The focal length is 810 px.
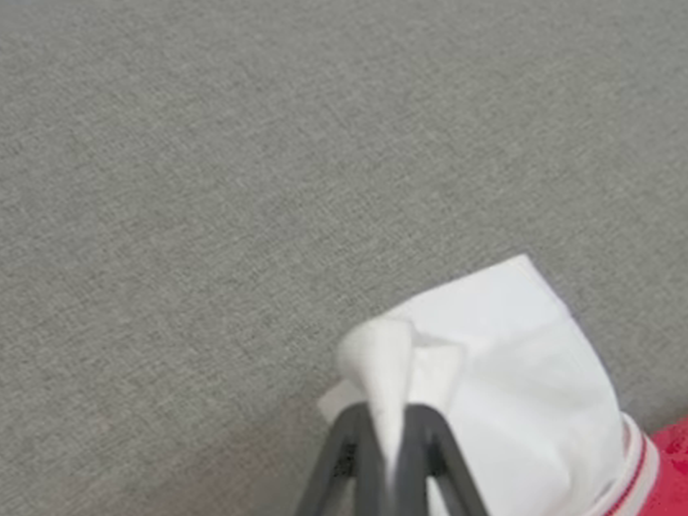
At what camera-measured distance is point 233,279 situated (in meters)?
0.260

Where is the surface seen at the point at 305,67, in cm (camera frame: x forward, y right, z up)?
(32.5, -1.5, 7.3)

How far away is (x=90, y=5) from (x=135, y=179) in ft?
0.288

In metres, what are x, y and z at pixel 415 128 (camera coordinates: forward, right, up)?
(0.320, 0.028, 0.049)

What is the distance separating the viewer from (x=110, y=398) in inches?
9.02

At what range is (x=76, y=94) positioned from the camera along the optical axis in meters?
0.292

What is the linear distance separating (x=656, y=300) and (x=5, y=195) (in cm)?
23.1

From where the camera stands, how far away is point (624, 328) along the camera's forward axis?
293 millimetres

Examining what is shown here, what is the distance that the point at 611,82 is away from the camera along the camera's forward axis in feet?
1.227

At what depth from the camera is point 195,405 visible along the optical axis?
0.765 ft

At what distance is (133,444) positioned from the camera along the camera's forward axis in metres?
0.223

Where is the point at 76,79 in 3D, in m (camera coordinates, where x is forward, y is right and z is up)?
(0.296, -0.093, 0.061)

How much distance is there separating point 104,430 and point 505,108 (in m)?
0.208

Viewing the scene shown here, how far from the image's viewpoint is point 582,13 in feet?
1.313

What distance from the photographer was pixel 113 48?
0.309 metres
